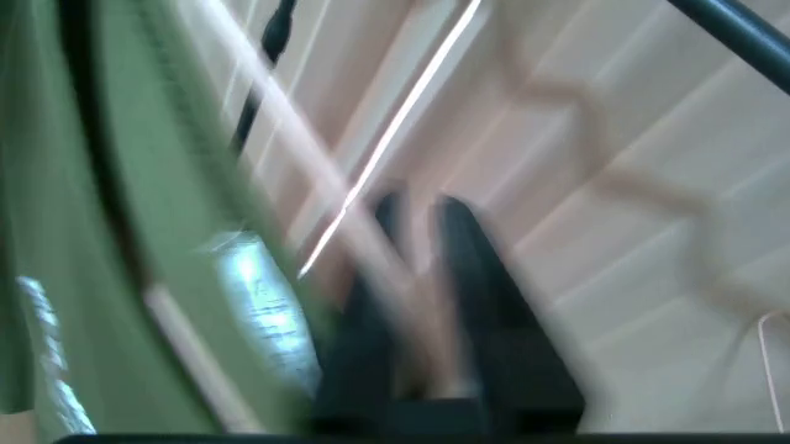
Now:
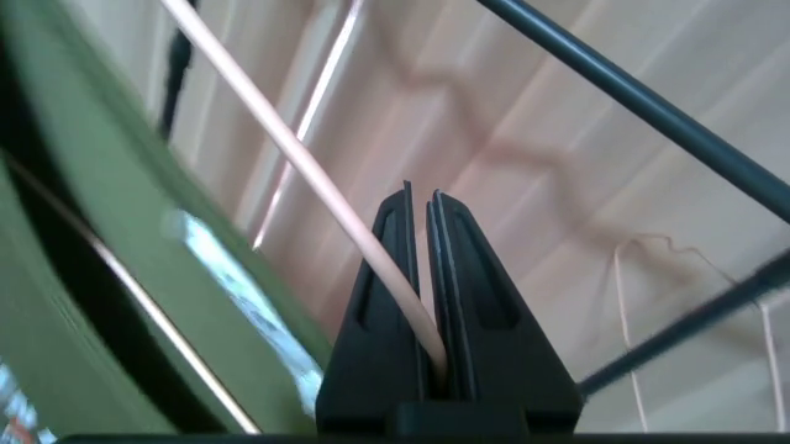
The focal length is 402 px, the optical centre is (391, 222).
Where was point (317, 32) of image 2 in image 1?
[423, 26]
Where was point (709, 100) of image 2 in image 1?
out of view
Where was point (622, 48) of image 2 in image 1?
out of view
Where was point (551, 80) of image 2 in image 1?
[705, 107]
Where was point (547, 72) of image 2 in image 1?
[702, 96]
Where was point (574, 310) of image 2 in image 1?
[679, 372]
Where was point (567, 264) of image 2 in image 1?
[681, 322]
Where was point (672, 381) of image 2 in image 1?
out of view
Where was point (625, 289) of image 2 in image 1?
[753, 362]
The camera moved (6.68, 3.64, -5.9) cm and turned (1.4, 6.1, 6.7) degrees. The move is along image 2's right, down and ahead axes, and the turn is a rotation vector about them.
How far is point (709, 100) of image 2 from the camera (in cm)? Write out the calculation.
Same point in image 1: out of view, so can't triangulate
Depth ~ 44.4 cm
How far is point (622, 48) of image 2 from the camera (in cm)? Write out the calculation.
Same point in image 1: out of view, so can't triangulate
Depth ~ 45.8 cm
